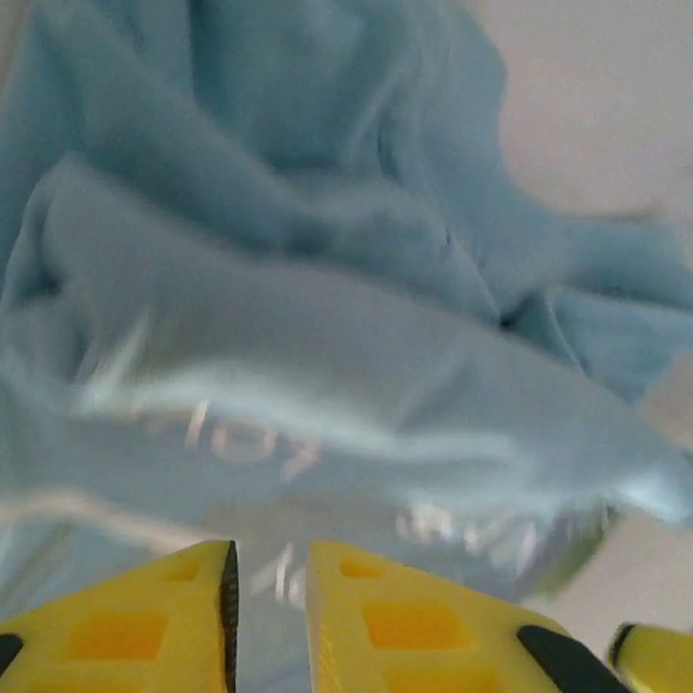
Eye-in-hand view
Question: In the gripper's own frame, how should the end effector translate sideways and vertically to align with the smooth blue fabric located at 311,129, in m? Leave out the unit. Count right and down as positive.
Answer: 0.008, -0.060

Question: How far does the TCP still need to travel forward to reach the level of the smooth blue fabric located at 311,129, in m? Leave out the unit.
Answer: 0.059

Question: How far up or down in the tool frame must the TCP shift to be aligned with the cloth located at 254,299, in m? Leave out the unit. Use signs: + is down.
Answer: -0.037

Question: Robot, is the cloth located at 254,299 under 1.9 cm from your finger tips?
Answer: No

